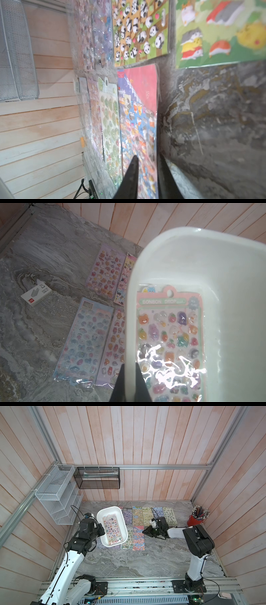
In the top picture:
Operator: Fingertips to the red-and-blue sheet at (138, 96), what's the distance? Answer in centimeters. Round it.
Robot: The gap is 6 cm.
